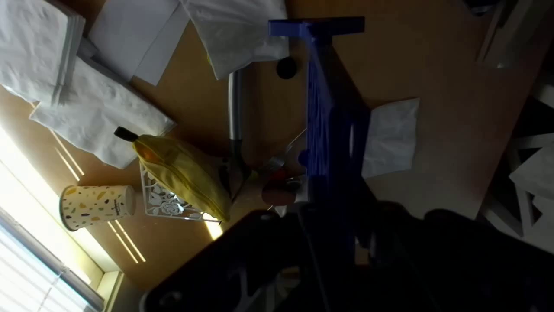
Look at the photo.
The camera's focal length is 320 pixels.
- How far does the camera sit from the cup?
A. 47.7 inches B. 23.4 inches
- B. 23.4 inches
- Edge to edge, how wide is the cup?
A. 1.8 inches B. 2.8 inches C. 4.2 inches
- B. 2.8 inches
